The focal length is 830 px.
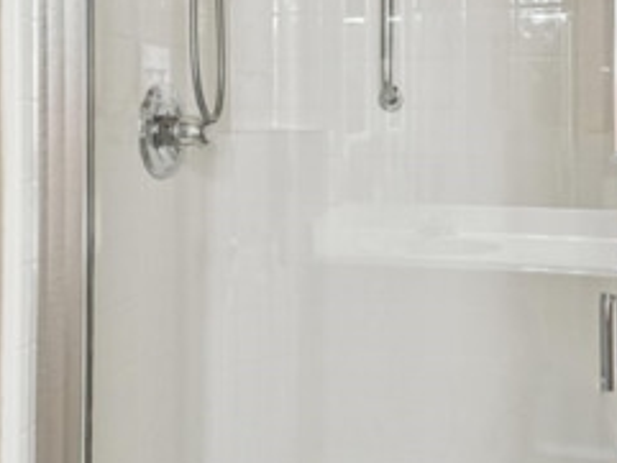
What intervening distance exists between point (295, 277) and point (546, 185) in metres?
0.64

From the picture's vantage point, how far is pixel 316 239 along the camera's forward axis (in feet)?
6.69

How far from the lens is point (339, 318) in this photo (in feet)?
6.76

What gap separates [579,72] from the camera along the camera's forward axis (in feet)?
5.63

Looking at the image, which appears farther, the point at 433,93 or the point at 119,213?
the point at 433,93

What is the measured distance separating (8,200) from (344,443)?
114 centimetres

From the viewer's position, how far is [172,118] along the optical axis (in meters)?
1.67

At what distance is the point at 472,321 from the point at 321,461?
502mm

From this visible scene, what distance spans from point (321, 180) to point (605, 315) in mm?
805

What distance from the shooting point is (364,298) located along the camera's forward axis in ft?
6.72

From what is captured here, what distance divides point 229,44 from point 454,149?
58cm

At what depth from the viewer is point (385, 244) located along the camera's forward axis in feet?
6.62

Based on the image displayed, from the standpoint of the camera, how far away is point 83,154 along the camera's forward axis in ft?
4.52

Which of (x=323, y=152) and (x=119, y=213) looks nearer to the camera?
(x=119, y=213)

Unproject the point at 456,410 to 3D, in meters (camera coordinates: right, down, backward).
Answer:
(0.36, 0.42, -2.03)

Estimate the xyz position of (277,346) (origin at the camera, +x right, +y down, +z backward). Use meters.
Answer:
(-0.07, 0.27, -2.05)

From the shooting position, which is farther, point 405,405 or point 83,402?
point 405,405

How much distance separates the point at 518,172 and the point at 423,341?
47 cm

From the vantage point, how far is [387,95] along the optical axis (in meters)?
1.96

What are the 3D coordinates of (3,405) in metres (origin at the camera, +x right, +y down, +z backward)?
(-0.44, 0.25, -1.29)

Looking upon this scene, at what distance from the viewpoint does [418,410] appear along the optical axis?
2.05 m
